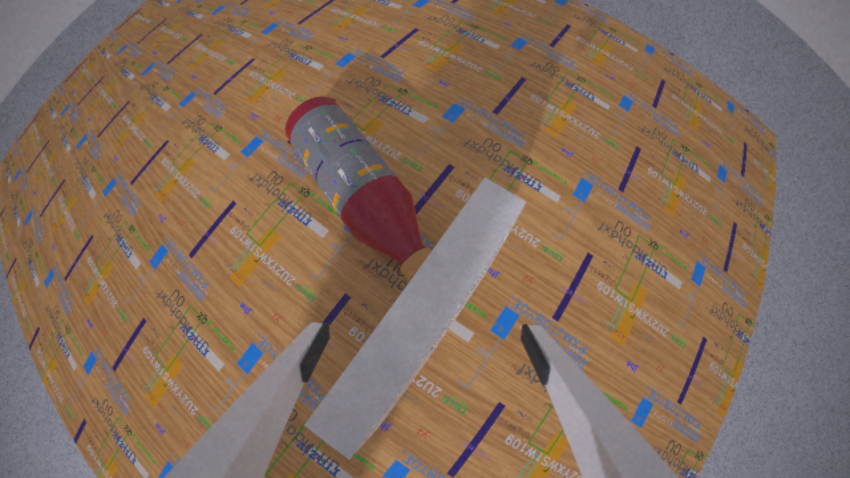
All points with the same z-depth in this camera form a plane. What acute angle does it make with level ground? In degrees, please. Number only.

21

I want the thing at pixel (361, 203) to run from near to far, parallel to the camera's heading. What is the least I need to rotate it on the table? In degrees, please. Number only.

36

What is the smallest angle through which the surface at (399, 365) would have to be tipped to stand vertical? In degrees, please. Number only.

90

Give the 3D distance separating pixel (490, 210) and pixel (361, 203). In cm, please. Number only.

12

